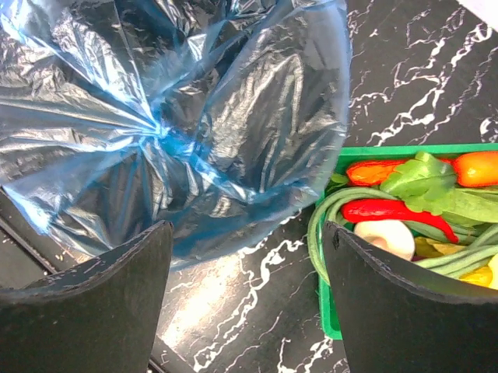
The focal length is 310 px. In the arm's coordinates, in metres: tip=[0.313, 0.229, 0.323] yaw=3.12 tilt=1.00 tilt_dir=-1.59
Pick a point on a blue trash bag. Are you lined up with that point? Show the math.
Blue trash bag: at (101, 81)
Where the gripper would land if it went straight down: (250, 229)
Error right in the picture ≈ -0.095 m
Error up in the picture ≈ 0.095 m
Picture right, in the arm's axes = (cos(yaw), sin(yaw)) = (cos(3.12), sin(3.12)) = (-1.000, 0.022)
Picture up, in the arm's axes = (-sin(yaw), cos(yaw)) = (-0.022, -1.000)
Move = error right × picture right + error up × picture up = -0.095 × (-1.000, 0.022) + 0.095 × (-0.022, -1.000) = (0.093, -0.097) m
New position = tip + move = (0.313, 0.229) + (0.093, -0.097) = (0.406, 0.132) m
Distance to move = √(0.093² + (-0.097)²) = 0.134 m
Lined up (within 0.02 m)? 0.134 ≥ 0.02, so no
